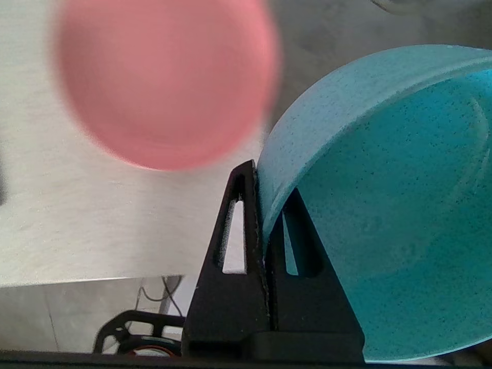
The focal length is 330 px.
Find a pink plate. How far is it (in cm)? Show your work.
Position in the image: (169, 63)
Edges: (63, 85), (275, 85)
Size in the image = 275 − 63 = 212 px
Physical size ≈ 20.4 cm
Distance from the camera = focal length × physical size ÷ size in the image = 330 × 20.4 ÷ 212 = 31.8 cm
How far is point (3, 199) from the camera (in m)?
0.350
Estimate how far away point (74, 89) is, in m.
0.316
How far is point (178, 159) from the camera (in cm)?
34.7
